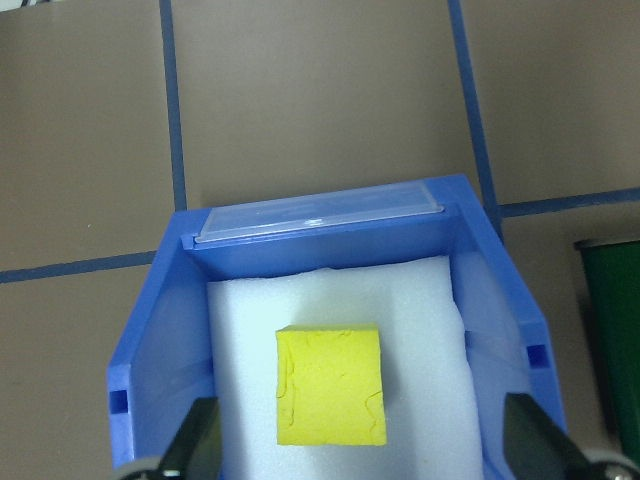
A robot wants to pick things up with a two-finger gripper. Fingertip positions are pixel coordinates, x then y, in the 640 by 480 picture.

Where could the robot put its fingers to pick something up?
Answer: [[268, 381], [397, 376]]

